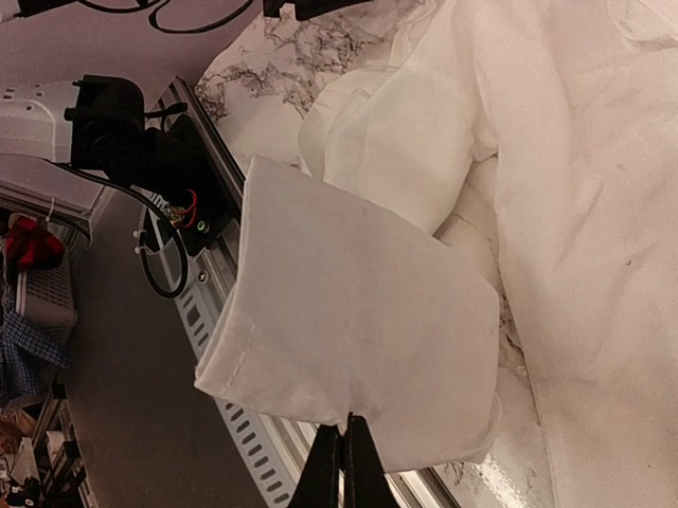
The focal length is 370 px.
viewer distance to the slotted metal rail seen at [238, 423] = 0.267 metres
viewer distance to the point at [212, 428] = 0.281 metres
viewer distance to the point at [379, 57] = 0.275 metres
